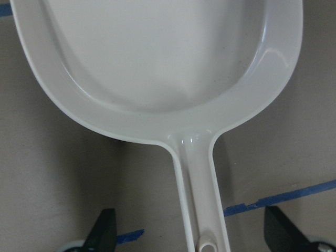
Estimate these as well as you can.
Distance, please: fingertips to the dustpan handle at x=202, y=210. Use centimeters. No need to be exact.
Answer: Roughly 2cm.
